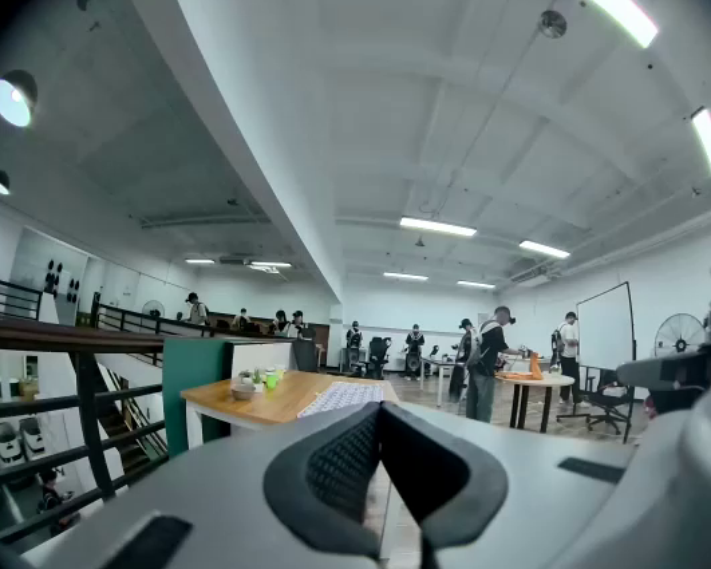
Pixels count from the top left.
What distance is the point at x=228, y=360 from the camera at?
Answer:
roughly 110.5cm
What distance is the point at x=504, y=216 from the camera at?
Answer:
roughly 337.1cm
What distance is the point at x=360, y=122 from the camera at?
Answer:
roughly 227.7cm
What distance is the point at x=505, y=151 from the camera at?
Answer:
roughly 217.6cm
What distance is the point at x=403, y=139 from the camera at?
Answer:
roughly 244.3cm
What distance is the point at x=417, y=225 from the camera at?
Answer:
roughly 298.6cm
